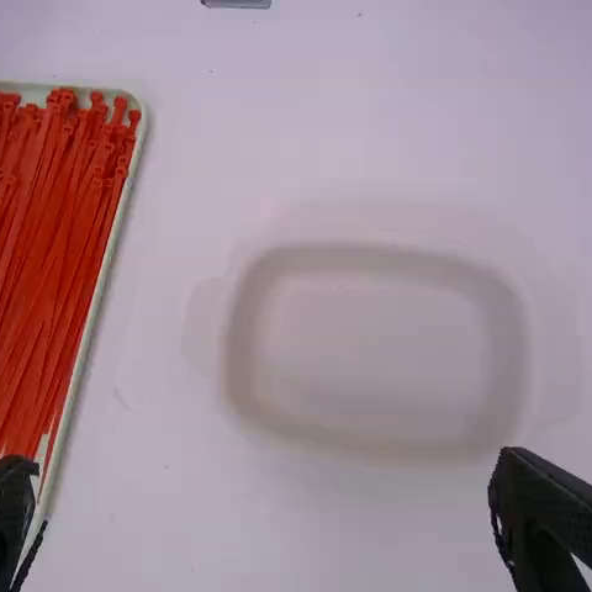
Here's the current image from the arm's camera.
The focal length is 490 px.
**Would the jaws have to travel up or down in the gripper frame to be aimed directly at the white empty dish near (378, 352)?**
down

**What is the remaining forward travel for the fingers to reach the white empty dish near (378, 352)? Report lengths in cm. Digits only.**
21.3

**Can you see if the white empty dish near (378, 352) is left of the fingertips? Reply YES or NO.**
NO

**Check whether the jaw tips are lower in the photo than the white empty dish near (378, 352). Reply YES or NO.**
YES

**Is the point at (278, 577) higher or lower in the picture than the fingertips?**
lower

